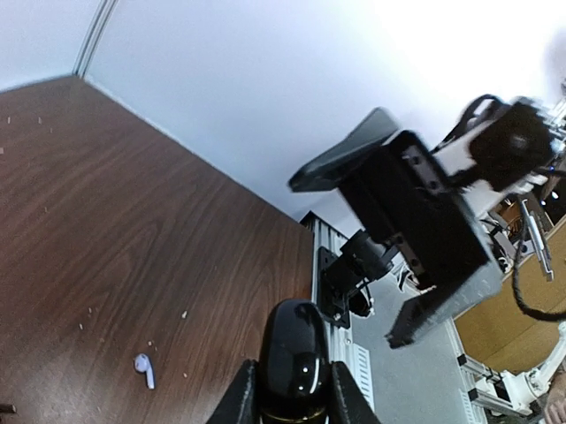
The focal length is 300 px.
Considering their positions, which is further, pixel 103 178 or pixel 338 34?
pixel 338 34

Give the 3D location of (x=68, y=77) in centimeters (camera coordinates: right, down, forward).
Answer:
(-51.0, -33.1, 49.7)

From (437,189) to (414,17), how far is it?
53.2cm

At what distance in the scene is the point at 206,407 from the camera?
0.26 meters

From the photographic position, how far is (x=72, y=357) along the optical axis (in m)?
0.21

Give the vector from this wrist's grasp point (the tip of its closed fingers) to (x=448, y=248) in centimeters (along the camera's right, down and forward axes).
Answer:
(9.9, -3.6, 7.7)

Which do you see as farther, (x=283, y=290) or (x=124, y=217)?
(x=283, y=290)

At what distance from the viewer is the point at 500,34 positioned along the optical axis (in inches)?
18.25

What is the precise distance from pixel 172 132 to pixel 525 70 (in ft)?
2.84

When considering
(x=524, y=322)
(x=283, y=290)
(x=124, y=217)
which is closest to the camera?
(x=124, y=217)

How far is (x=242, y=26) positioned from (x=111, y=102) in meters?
0.33

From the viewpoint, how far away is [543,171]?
0.358 ft

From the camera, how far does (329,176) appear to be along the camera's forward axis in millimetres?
171

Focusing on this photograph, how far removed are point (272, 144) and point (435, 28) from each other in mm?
447

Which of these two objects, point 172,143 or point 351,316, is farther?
point 172,143

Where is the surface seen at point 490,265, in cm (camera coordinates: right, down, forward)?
(11.8, 2.6, 14.8)

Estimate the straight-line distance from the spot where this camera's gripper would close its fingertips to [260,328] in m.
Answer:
0.31

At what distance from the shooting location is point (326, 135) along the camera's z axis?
2.069 ft

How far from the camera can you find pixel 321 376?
0.08 m

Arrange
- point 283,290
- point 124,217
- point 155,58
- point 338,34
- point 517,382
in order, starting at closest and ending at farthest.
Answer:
1. point 124,217
2. point 283,290
3. point 338,34
4. point 155,58
5. point 517,382

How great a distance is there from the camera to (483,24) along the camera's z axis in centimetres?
46.1

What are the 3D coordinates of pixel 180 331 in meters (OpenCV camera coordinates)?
(-0.125, 0.126, 0.308)

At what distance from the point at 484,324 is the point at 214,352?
2.94 m

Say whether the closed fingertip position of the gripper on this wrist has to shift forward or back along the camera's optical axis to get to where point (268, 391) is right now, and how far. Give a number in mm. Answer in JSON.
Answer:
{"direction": "back", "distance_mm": 20}

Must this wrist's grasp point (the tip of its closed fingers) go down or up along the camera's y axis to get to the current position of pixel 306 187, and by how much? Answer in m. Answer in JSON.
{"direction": "up", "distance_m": 0.072}

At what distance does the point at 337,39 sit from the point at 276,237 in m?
0.42

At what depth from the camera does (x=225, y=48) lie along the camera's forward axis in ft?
1.80
